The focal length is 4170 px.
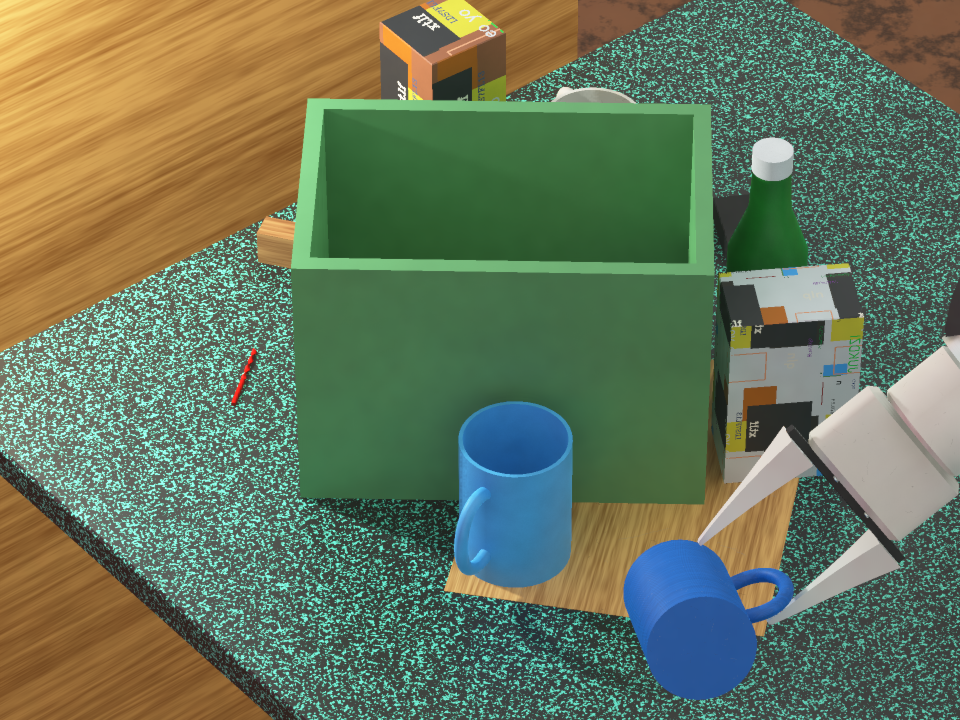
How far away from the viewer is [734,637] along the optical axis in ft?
8.99

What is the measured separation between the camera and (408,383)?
3026mm

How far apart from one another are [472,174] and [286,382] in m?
0.22

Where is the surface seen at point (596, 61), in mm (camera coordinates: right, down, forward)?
(98, -251, 3514)

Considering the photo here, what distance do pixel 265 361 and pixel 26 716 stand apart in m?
0.76

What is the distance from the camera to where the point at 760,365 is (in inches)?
119.64

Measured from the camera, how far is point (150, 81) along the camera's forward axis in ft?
11.58

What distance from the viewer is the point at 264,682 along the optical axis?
9.698ft

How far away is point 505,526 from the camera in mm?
2989

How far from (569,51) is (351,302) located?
956 millimetres

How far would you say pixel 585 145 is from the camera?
3.12 metres

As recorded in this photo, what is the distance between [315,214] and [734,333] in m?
0.32

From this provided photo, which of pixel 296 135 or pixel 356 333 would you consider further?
pixel 296 135

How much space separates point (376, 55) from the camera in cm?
370.6

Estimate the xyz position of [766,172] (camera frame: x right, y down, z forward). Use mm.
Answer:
(209, -136, 3038)

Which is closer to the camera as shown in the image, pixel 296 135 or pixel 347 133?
pixel 347 133

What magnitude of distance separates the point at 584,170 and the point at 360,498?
29.8cm

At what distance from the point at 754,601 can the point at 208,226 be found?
33.18 inches

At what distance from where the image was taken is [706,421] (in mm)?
3041

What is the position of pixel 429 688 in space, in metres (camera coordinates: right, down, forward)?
(-0.036, 0.232, 2.951)

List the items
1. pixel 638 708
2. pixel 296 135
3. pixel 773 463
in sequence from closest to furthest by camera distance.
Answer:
pixel 773 463 < pixel 638 708 < pixel 296 135

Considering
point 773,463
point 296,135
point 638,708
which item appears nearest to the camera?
point 773,463
